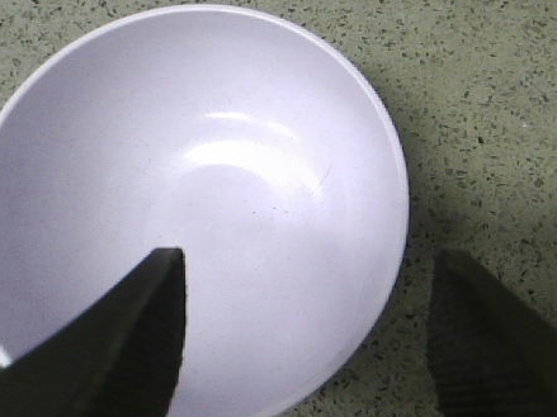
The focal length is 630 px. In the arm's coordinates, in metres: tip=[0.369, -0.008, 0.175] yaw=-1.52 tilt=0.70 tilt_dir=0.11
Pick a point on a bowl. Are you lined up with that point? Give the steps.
Bowl: pixel (207, 129)
Spot straight below the gripper: (321, 316)
Gap right in the image ≈ -0.044 m
Gap up in the image ≈ 0.068 m
Image right, in the arm's axes = (cos(yaw), sin(yaw)) = (cos(-1.52), sin(-1.52)) = (0.051, -0.999)
Image up, in the arm's axes = (-sin(yaw), cos(yaw)) = (0.999, 0.051)
Move = gap right × image right + gap up × image up = -0.044 × (0.051, -0.999) + 0.068 × (0.999, 0.051) = (0.066, 0.047) m
Goal = tip + move = (0.369, -0.008) + (0.066, 0.047) = (0.435, 0.039) m
Length of the move = √(0.066² + 0.047²) = 0.081 m
Lined up (within 0.02 m)? 0.081 ≥ 0.02, so no
